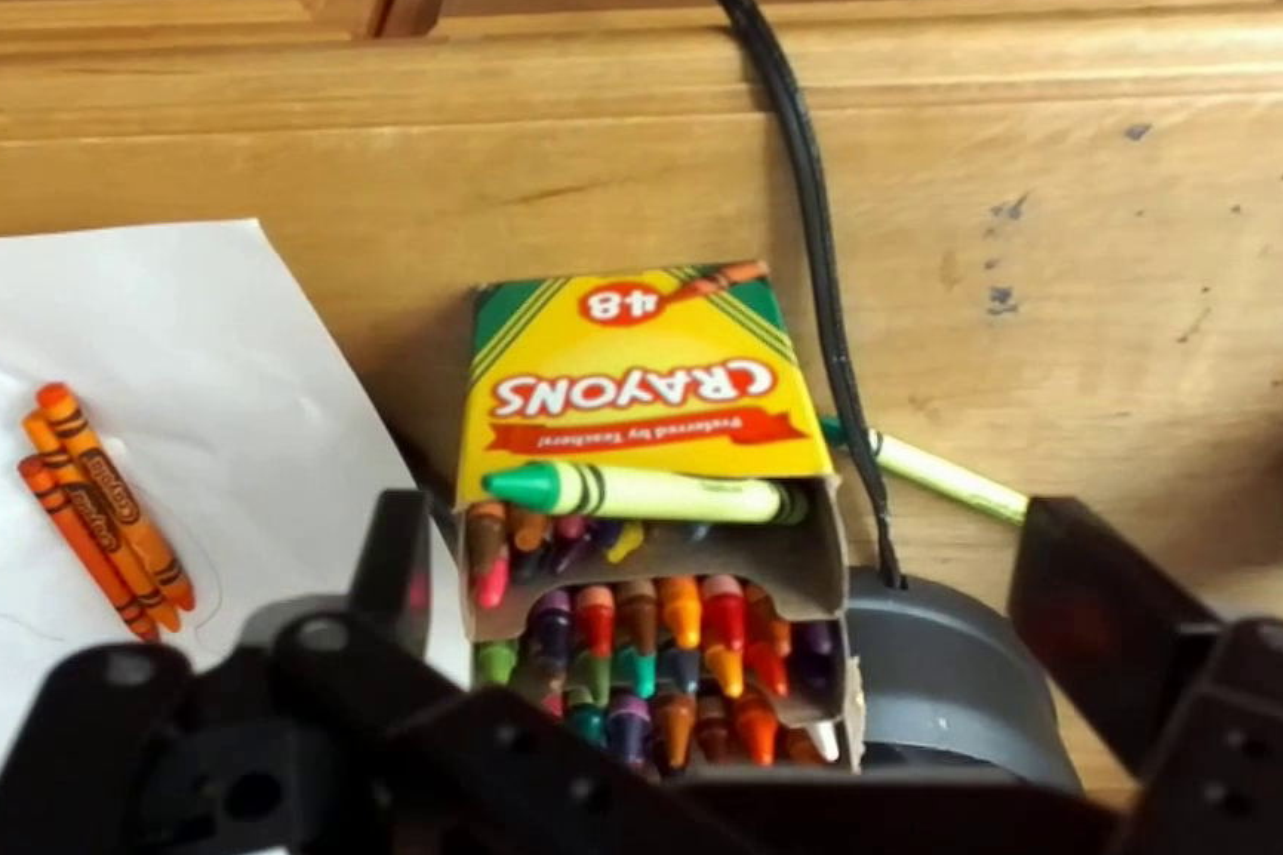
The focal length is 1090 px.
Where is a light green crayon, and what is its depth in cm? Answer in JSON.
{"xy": [645, 492], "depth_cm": 20.7}
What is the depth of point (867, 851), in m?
0.087
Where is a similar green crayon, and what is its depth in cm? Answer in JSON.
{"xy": [942, 477], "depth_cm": 30.5}
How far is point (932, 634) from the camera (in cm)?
32.2
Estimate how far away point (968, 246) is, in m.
0.273
